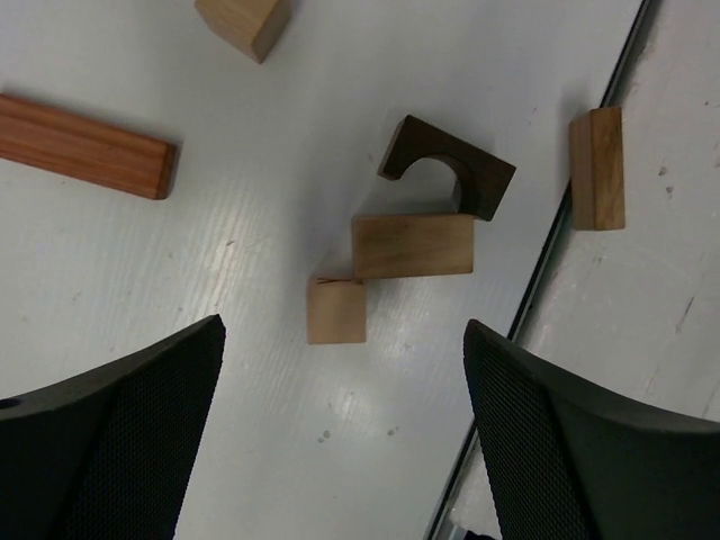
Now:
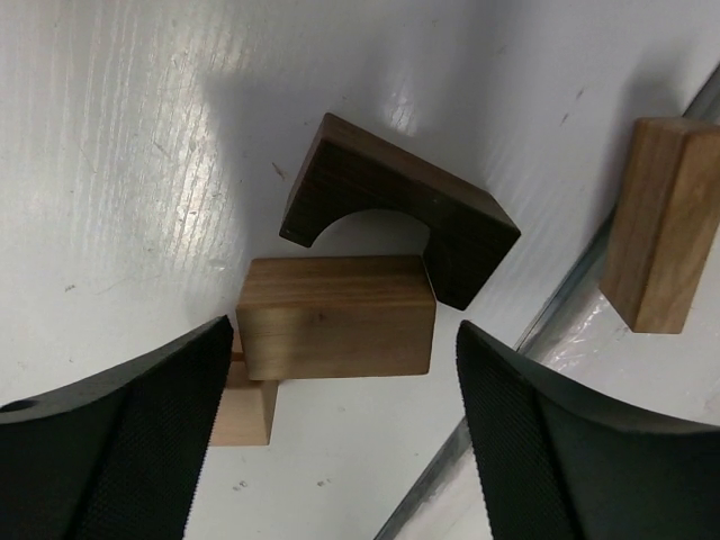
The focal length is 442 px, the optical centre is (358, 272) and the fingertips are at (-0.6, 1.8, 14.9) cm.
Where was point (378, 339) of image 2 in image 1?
[440, 242]
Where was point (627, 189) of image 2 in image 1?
[573, 158]
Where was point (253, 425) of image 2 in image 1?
[358, 317]
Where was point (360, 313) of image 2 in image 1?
[429, 223]
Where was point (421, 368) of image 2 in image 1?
[468, 267]
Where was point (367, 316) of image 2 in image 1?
[433, 225]
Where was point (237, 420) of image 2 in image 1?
[347, 313]
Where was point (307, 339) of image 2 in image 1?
[397, 244]
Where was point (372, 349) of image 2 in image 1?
[437, 251]
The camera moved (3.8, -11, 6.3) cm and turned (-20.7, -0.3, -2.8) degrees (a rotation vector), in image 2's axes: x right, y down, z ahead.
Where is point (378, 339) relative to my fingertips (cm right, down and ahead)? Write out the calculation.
Match in image 1: (440, 242)
Lens distortion: small
Corrected for the turn = (440, 242) rotated by (20.7, 0.3, 2.8) degrees = (456, 74)
Shift in y = 74 - 339 = -265 px
Pixels from centre = 74 - 272 = -198 px
Depth = (focal length · move down - pixels from centre · move ahead) / shift = (442 · (-11) - (-198) · 6.3) / (-265) = (-4862 - (-1247.4)) / (-265) = -3614.6 / (-265) = 13.6 cm
Right of the camera = (x - centre x) · depth / focal length = (378 - 358) · 13.6 / 442 = 0.6 cm
Down from the camera = (y - centre y) · depth / focal length = (339 - 272) · 13.6 / 442 = 2.1 cm
From the fingertips = (right, down, depth) - fingertips = (0.6, 2.1, 13.6) - (-0.6, 1.8, 14.9) = (1.2, 0.3, -1.3) cm
Between the fingers? yes
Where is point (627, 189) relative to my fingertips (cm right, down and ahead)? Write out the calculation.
Match in image 1: (573, 158)
Lens distortion: small
Corrected for the turn = (573, 158) rotated by (20.7, 0.3, 2.8) degrees = (625, -26)
Shift in y = -26 - 189 = -215 px
Pixels from centre = -26 - 272 = -298 px
Depth = (focal length · move down - pixels from centre · move ahead) / shift = (442 · (-11) - (-298) · 6.3) / (-215) = (-4862 - (-1877.4)) / (-215) = -2984.6 / (-215) = 13.9 cm
Right of the camera ≈ 8.6 cm
Down from the camera ≈ -2.7 cm
From the fingertips = (right, down, depth) - fingertips = (8.6, -2.7, 13.9) - (-0.6, 1.8, 14.9) = (9.2, -4.5, -1.0) cm
Between the fingers? no
